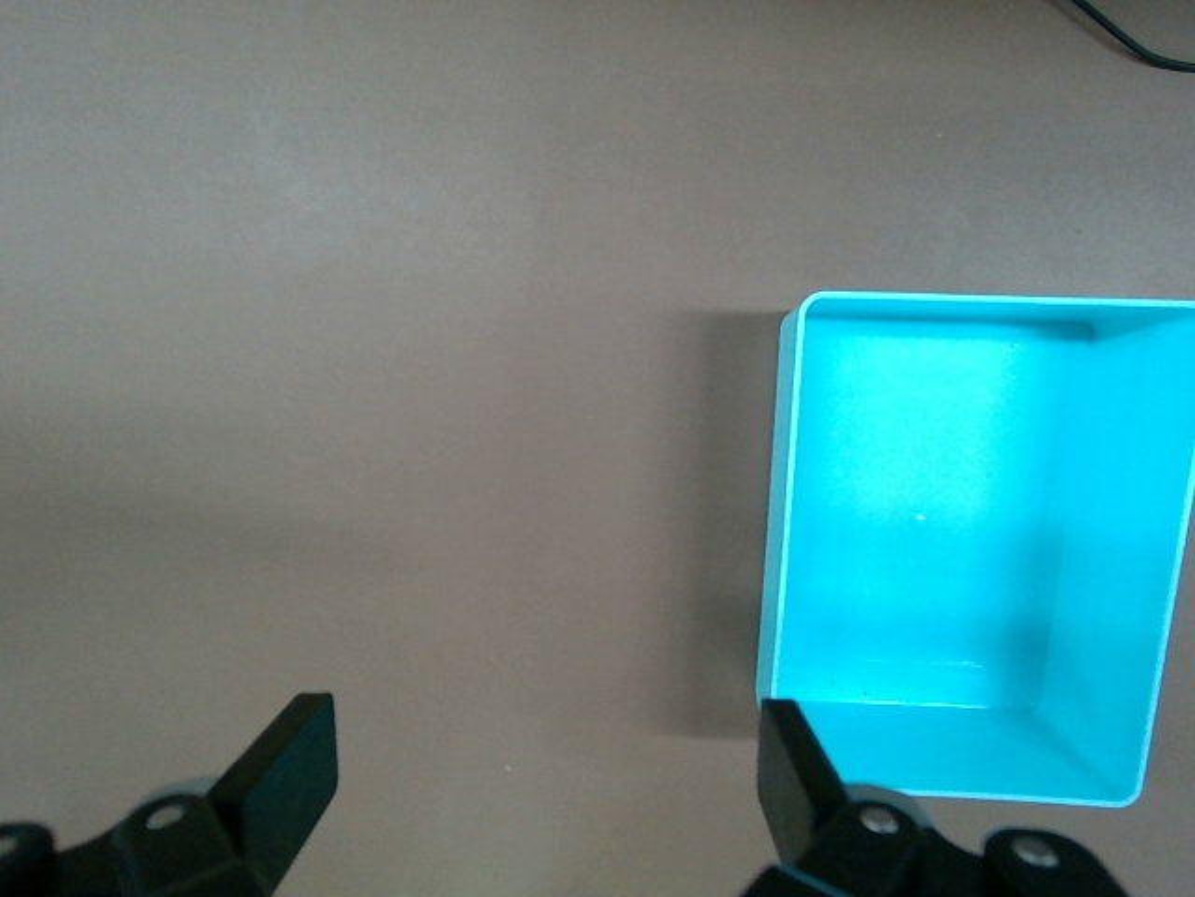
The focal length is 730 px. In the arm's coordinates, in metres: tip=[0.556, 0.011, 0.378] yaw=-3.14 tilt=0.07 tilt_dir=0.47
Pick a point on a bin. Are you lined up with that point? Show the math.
Bin: at (779, 563)
Spot straight below the gripper: (613, 456)
Error right in the picture: about 0.109 m
Error up in the picture: about -0.057 m
Picture right, in the arm's axes = (cos(yaw), sin(yaw)) = (cos(-3.14), sin(-3.14)) = (-1.000, -0.002)
Picture up, in the arm's axes = (-sin(yaw), cos(yaw)) = (0.002, -1.000)
Move = error right * picture right + error up * picture up = 0.109 * (-1.000, -0.002) + (-0.057) * (0.002, -1.000) = (-0.109, 0.057) m
Goal = tip + move = (0.556, 0.011) + (-0.109, 0.057) = (0.447, 0.068) m
Length of the move = sqrt((-0.109)^2 + 0.057^2) = 0.123 m
Lined up (within 0.02 m)? 0.123 >= 0.02, so no
